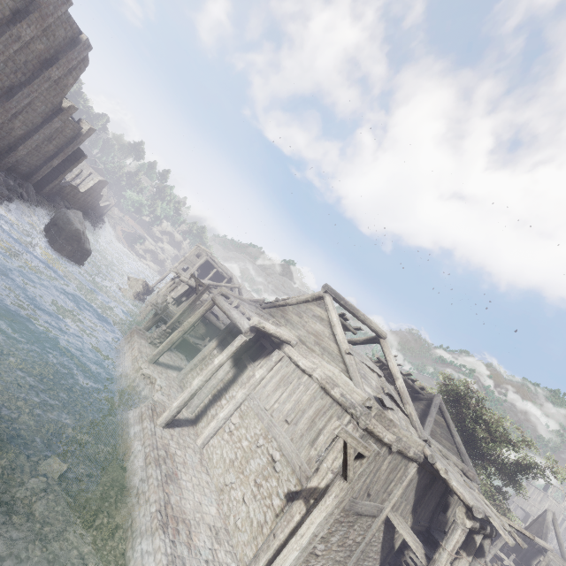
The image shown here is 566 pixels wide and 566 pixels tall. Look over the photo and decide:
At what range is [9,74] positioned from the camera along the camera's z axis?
64.7 ft

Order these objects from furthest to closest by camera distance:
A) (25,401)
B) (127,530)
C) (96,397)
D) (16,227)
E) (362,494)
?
1. (16,227)
2. (96,397)
3. (362,494)
4. (25,401)
5. (127,530)

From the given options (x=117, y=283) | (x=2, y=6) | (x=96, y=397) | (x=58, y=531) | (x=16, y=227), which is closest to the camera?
(x=58, y=531)

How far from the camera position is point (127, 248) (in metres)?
65.3

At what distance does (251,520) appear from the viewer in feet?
28.4

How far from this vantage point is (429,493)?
41.0 feet

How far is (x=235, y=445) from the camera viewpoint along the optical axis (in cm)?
1085

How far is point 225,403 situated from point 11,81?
27.1 metres

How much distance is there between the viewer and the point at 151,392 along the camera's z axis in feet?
44.9

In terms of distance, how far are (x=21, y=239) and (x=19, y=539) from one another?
21.7m

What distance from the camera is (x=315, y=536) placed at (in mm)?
5703

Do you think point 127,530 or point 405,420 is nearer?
point 127,530

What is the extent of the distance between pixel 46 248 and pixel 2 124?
10.2m

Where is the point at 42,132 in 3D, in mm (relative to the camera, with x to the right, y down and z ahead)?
(-21953, -13787, 25875)

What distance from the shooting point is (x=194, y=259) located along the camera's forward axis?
42.0 metres

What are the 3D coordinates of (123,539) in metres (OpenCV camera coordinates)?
(-4.05, 6.52, 7.18)

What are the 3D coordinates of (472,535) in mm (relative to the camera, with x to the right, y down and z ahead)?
(7274, 9682, 10852)

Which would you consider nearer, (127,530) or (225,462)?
(127,530)

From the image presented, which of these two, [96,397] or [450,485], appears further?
[96,397]

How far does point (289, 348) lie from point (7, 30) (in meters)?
25.3

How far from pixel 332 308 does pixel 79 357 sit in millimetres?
11846

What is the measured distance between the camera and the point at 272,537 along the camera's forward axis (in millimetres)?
7934

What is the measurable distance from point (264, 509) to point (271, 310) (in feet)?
28.1
